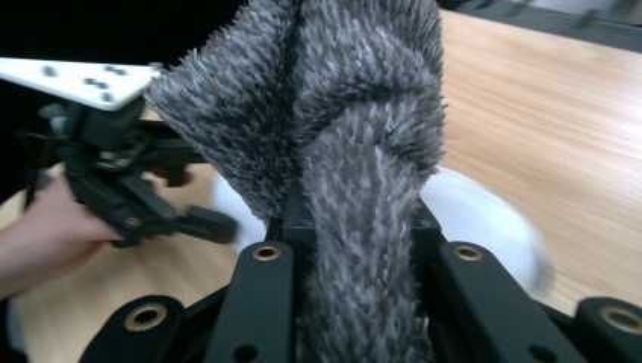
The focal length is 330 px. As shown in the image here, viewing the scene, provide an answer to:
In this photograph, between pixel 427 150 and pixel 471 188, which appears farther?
pixel 471 188

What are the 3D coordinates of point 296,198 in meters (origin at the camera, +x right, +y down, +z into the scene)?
(-0.007, 0.005, 0.093)

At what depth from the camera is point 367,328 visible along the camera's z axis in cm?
6.4

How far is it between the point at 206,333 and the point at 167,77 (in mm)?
70

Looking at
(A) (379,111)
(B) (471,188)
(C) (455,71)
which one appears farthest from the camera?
(C) (455,71)

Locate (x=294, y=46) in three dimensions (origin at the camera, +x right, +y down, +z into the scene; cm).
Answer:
(-0.7, -3.9, 9.5)

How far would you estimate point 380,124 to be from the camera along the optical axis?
0.274ft

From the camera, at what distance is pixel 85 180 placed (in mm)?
208

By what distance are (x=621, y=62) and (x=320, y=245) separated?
16.24 inches

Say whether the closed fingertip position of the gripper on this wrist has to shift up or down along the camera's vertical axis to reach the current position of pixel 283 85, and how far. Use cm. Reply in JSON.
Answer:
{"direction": "up", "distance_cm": 3.4}

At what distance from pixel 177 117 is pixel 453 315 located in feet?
0.286

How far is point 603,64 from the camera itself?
33.0 cm

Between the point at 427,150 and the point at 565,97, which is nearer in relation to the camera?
the point at 427,150

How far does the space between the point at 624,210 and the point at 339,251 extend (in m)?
0.286

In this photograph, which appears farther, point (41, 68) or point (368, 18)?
point (41, 68)

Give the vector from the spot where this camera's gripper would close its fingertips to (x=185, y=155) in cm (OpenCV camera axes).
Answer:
(-11.7, -2.8, 15.2)

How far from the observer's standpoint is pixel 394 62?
0.279ft

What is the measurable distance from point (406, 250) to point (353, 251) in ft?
0.040

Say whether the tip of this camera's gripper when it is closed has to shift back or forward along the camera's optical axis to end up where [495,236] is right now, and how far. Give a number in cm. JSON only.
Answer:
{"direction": "forward", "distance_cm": 14.3}

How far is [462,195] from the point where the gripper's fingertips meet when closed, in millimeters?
204

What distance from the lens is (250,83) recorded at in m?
0.091

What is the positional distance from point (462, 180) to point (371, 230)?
24.7 centimetres

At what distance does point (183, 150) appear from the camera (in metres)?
0.262

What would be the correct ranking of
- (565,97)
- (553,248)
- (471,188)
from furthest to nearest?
(565,97) > (471,188) > (553,248)

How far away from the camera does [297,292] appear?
0.245ft

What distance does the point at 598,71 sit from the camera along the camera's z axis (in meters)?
0.326

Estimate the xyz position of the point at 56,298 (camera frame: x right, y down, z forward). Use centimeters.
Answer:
(-26.1, 11.7, 32.4)
